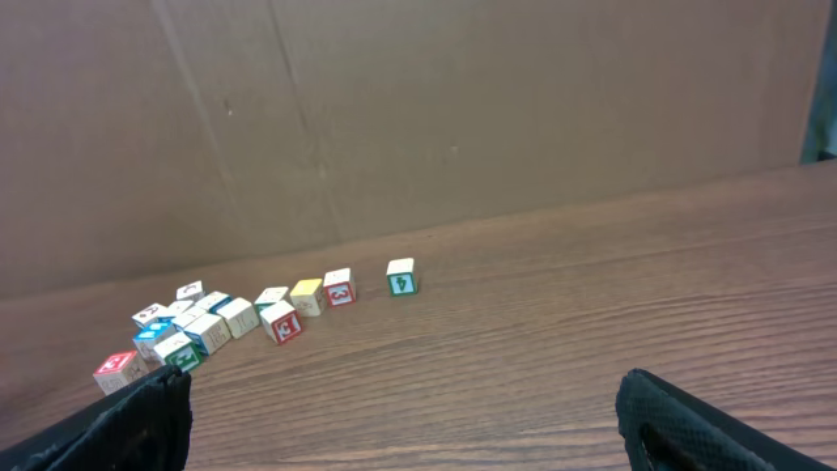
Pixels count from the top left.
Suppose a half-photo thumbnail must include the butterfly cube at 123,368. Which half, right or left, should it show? left
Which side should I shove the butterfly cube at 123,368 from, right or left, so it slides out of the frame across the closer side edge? right
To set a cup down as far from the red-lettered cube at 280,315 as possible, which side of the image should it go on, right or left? right
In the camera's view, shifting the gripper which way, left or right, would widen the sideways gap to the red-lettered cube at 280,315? right
